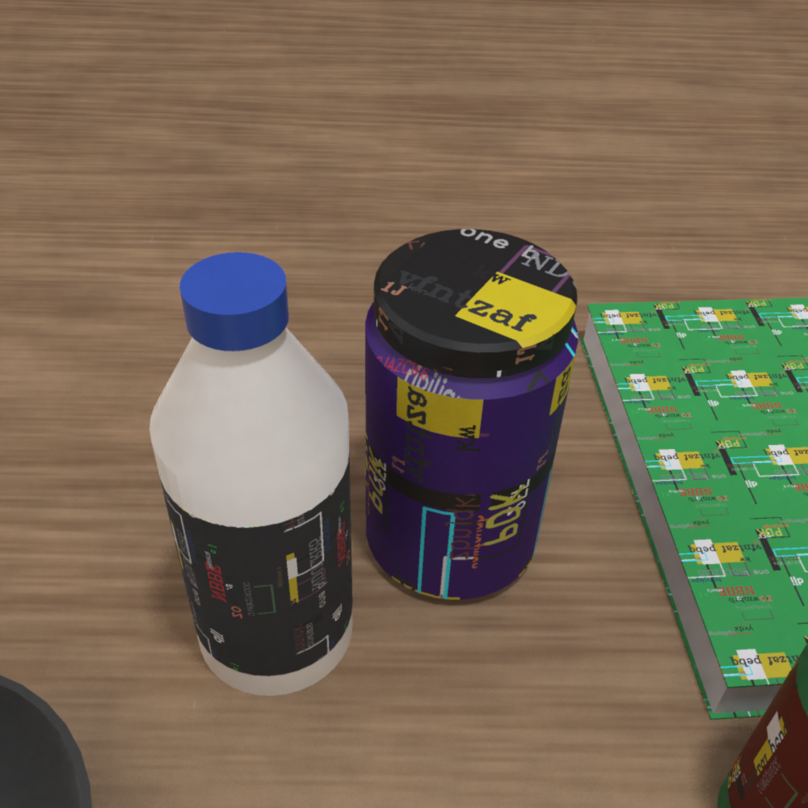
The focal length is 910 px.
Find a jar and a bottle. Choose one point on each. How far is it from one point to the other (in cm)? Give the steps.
Jar: pixel (464, 407), depth ≈ 30.8 cm
Bottle: pixel (256, 482), depth ≈ 27.4 cm
Offset across the image ≈ 6.8 cm
Depth offset = 30.8 - 27.4 = 3.4 cm
Straight-line distance = √(offset across the image² + depth offset²) = √(6.8² + 3.4²) = 7.6 cm
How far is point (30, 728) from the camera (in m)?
0.311
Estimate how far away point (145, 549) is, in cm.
40.7
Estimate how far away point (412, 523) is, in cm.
35.8
